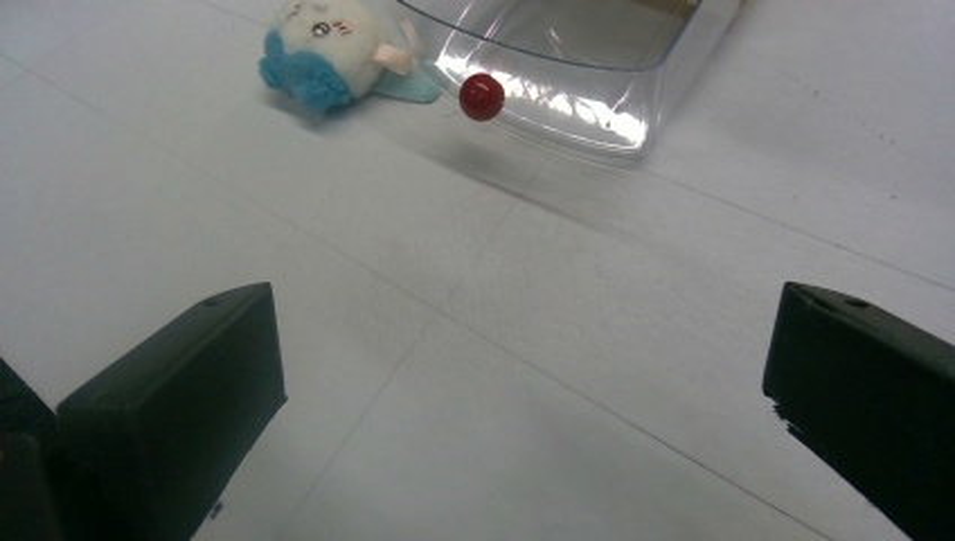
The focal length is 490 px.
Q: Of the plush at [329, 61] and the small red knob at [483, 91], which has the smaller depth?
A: The small red knob
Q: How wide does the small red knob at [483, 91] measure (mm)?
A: 16 millimetres
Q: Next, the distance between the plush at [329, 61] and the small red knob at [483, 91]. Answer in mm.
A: 79 millimetres
